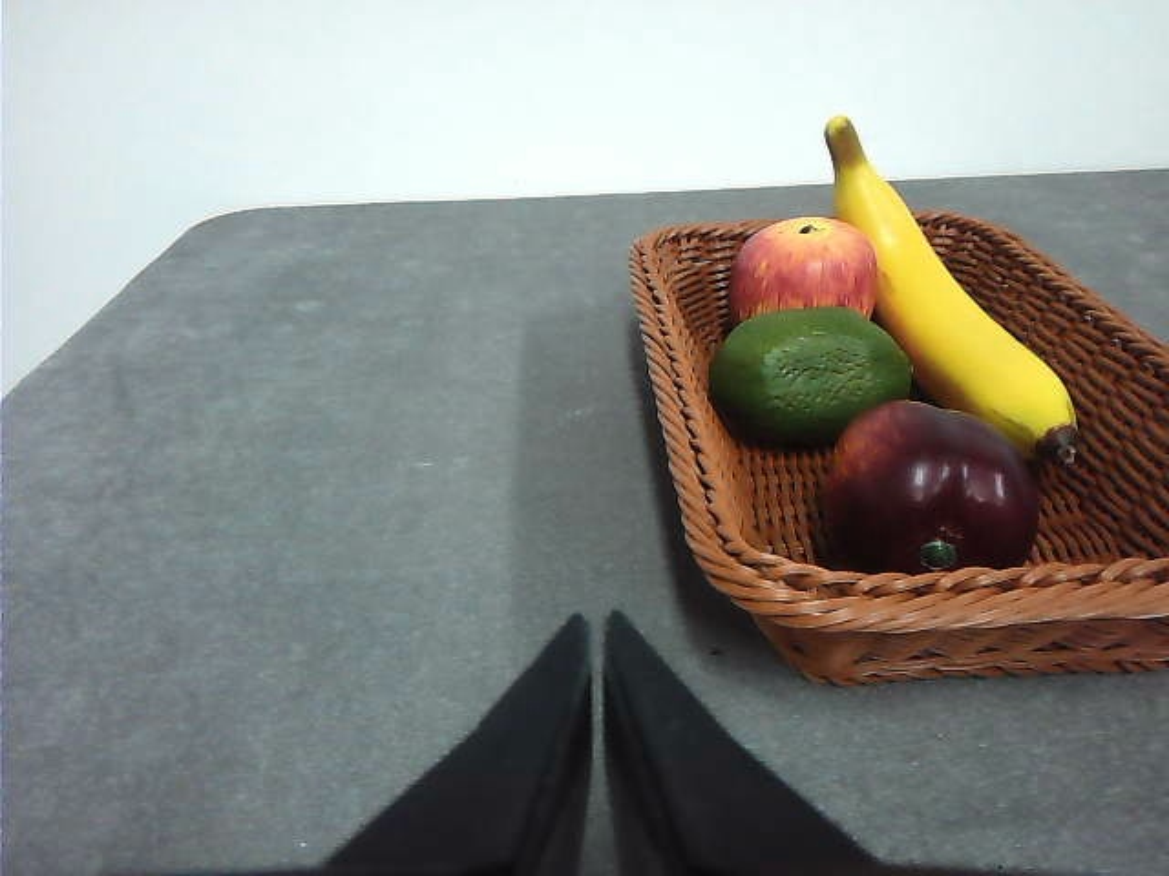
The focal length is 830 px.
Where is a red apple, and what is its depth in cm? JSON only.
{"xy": [804, 267], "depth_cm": 37.0}
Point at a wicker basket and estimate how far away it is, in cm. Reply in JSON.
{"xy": [879, 604], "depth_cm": 20.8}
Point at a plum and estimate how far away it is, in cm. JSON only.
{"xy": [926, 488], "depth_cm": 25.4}
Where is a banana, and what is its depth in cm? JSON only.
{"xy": [941, 312], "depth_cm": 36.9}
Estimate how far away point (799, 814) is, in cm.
7.3
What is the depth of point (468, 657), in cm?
27.4
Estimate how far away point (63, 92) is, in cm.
63.5
